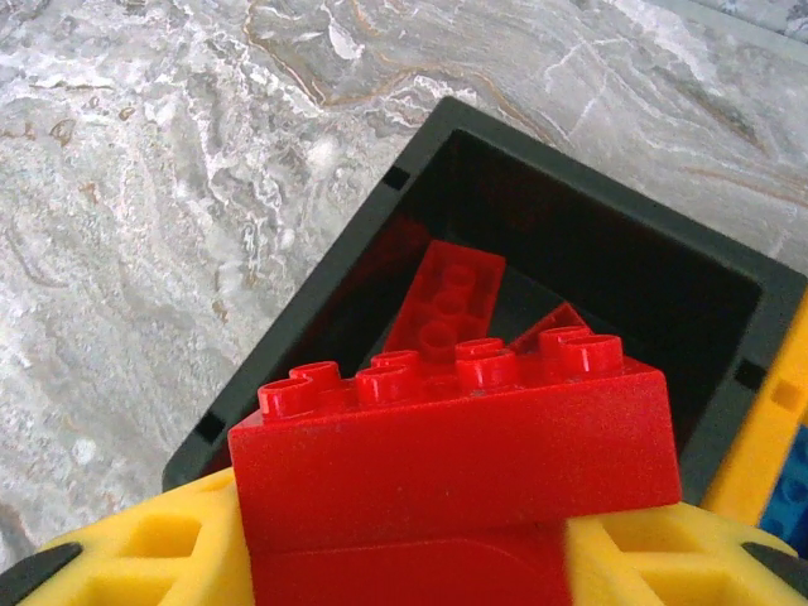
**Question:** What planar nudge makes the fingers point straight at the red brick at <455, 443> in centimeters? Just the number. Count right and up as positive.
**Answer:** [+0.6, +2.6]

**Question:** What planar nudge makes the fingers point straight at the black bin at <316, 314> in centimeters? Just the number. Use signs: + is right and up.
**Answer:** [-2.7, +0.8]

**Question:** Sideways, where's the orange-yellow bin at <770, 429> compared to the fingertips in centimeters? Just the number. Positive means right.
**Answer:** +9.1

**Question:** How far must you still advance to be level with the orange-yellow bin at <770, 429> in centimeters? Just the number.
**Answer:** 2.8

**Question:** What forward advance puts the fingertips level with the black bin at <316, 314> in centimeters? Just the number.
**Answer:** 5.9

